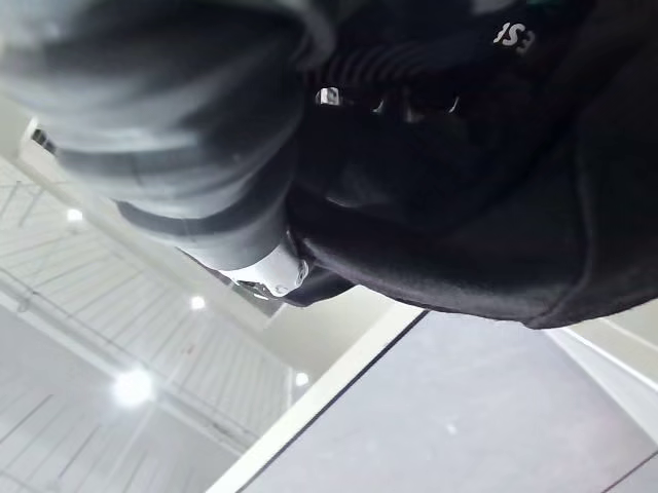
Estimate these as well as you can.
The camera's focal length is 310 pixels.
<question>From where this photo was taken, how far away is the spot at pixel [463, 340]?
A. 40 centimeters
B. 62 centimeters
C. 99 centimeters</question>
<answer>B</answer>
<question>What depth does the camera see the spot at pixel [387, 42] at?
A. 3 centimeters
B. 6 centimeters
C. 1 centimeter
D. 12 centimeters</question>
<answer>D</answer>
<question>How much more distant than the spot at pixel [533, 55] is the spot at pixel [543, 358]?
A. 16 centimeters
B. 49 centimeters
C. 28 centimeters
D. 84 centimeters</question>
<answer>B</answer>
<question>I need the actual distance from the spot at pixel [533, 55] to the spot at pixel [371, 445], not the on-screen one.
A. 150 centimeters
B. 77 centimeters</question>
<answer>B</answer>
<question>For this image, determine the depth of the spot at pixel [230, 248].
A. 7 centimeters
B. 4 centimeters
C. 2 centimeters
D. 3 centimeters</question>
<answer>A</answer>
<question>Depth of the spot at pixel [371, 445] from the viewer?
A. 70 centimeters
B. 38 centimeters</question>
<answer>A</answer>
